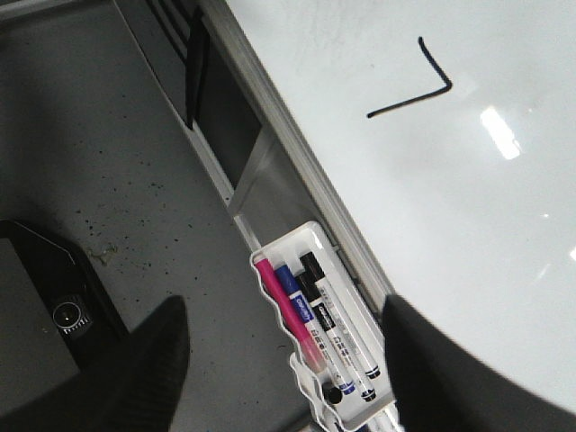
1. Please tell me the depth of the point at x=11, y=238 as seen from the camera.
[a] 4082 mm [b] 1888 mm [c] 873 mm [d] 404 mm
c
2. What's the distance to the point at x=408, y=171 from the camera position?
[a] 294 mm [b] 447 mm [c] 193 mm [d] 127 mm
a
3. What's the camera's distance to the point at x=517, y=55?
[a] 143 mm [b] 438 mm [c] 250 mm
c
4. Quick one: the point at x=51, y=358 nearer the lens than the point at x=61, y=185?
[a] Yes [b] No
a
